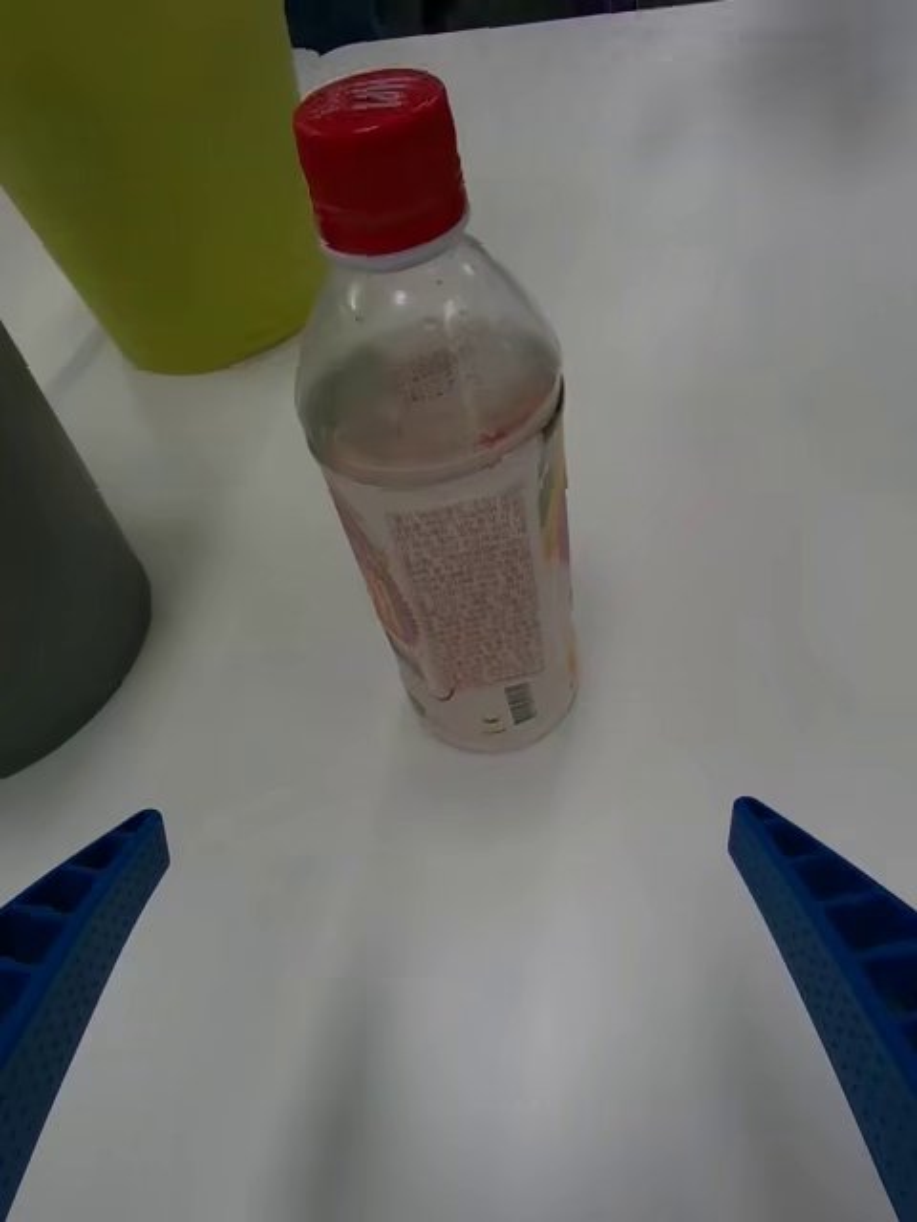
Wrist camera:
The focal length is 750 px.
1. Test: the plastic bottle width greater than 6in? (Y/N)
N
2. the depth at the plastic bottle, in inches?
6.9
